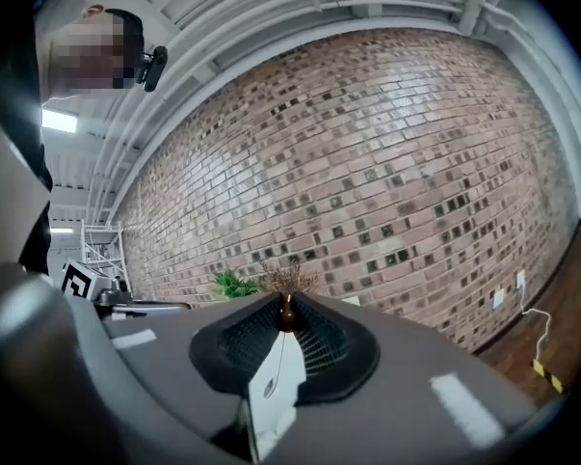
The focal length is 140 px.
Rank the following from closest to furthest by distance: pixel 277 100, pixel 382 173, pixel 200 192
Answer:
pixel 382 173
pixel 277 100
pixel 200 192

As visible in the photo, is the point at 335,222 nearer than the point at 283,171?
Yes

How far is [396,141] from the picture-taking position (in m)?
0.484

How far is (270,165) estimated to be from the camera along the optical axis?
665 mm

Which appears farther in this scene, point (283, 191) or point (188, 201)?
point (188, 201)

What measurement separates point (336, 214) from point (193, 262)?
923mm

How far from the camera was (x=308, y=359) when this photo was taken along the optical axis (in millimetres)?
79

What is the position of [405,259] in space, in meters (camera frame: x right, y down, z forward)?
(0.465, 0.117, 0.502)

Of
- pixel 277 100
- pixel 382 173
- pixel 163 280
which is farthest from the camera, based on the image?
pixel 163 280

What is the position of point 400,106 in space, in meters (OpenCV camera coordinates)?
(0.532, -0.595, 0.455)

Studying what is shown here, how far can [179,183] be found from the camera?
89.1 cm

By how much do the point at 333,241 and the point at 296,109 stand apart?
0.691 metres

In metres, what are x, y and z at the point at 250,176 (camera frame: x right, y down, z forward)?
(-0.208, -0.289, 0.700)

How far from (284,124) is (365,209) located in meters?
0.573

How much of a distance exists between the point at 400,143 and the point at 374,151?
0.442ft

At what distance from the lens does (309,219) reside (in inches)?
24.35

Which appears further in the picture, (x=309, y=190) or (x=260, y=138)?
(x=260, y=138)

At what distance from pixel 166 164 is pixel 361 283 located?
5.414 feet

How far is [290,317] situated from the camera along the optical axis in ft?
0.323

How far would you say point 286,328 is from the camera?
0.325ft

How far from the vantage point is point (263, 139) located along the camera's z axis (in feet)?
2.206

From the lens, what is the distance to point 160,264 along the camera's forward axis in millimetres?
1011

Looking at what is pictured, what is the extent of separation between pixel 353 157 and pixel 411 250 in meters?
0.457
